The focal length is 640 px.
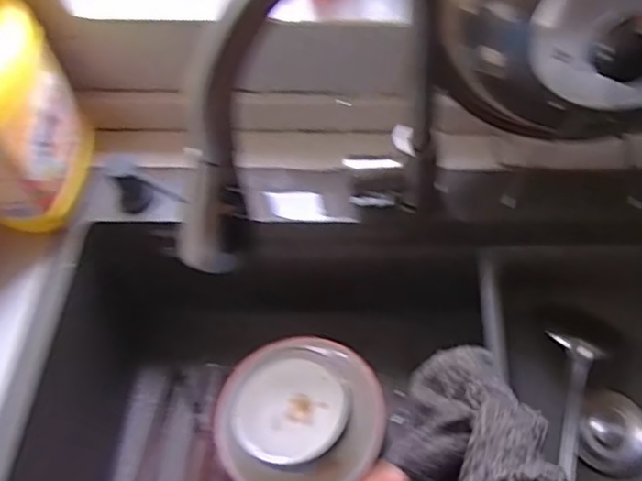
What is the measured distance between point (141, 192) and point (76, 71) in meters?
0.141

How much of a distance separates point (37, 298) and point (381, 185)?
0.339 m

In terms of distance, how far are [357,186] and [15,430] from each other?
1.178 feet

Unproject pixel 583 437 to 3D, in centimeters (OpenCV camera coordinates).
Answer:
(28.1, 20.8, 65.8)

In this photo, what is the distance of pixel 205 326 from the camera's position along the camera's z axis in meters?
0.837

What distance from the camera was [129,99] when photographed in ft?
2.471

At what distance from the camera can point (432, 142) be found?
23.98 inches

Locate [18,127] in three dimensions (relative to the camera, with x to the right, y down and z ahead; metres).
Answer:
(-0.250, -0.099, 0.595)

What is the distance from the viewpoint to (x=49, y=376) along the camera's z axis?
63.7 cm

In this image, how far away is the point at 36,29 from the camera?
0.619 metres

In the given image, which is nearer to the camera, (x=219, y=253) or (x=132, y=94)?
(x=219, y=253)

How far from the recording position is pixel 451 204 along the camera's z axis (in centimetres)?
67.6

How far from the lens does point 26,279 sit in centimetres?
67.3

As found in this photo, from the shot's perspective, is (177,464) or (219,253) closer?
(219,253)

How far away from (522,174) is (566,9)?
20.2cm

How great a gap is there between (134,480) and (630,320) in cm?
60.6

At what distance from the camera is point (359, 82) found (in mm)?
784

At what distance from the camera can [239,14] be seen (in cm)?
35.3

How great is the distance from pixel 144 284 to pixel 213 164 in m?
0.380

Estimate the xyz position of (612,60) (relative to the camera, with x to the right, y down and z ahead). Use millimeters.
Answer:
(234, -145, 476)

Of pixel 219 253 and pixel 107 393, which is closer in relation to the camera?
pixel 219 253
